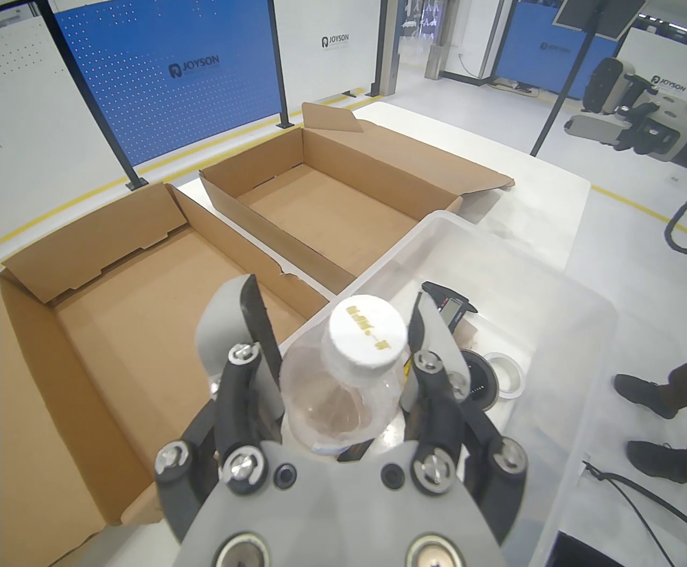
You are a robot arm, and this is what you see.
Query: Tell me the distance from the viewpoint to the surface at (484, 93). Roughly is fine.
Result: Approx. 3.2 meters
Query: closer one? the surface at (68, 166) / the surface at (536, 394)
Result: The surface at (536, 394)
Query: At what distance from the camera does the surface at (401, 48) appear? Roughly is fine.
Result: Approx. 3.4 meters
Query: How far from the surface at (68, 166) is the surface at (484, 93)? Roughly is fine.
Result: Approx. 4.5 meters
Query: How much distance lies between the surface at (536, 394) and the surface at (540, 472), point to point? Roughly is fine.
Result: Approx. 0.1 meters
Query: How far back from the lens is the surface at (104, 180)? Roughly is fine.
Result: Approx. 1.8 meters
Query: Q: distance between the surface at (545, 65) and the surface at (401, 48)? Roughly is fine.
Result: Approx. 2.0 meters
Query: Is the surface at (545, 65) in excess of 6 meters from the lens? (yes/no)
Result: No
